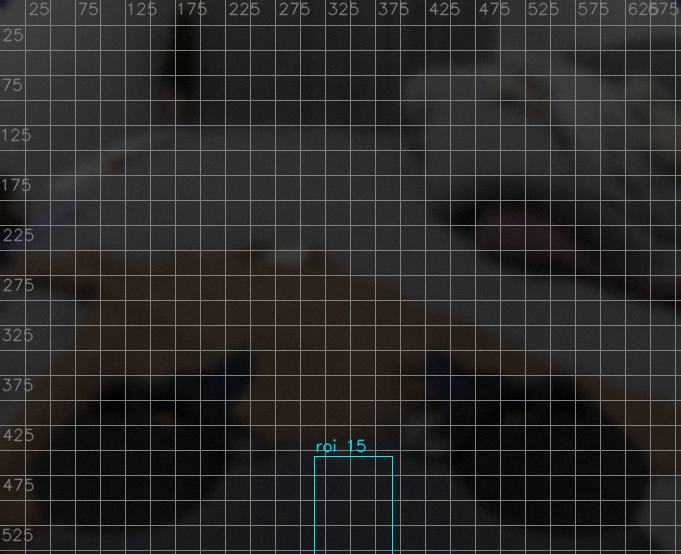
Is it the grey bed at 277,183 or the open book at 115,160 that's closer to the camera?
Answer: the grey bed
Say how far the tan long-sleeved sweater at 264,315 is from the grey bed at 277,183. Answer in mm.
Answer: 429 millimetres
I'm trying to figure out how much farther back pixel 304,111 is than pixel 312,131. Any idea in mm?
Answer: 907 millimetres
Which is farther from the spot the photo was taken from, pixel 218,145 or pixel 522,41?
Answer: pixel 522,41
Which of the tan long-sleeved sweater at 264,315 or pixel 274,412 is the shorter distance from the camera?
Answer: pixel 274,412
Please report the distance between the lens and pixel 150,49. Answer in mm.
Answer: 1619 millimetres
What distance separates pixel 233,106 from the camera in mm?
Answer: 2180 millimetres
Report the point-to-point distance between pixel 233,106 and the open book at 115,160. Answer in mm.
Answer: 1590 millimetres
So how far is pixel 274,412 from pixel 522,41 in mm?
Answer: 2618 millimetres
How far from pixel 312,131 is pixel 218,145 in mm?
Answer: 417 millimetres
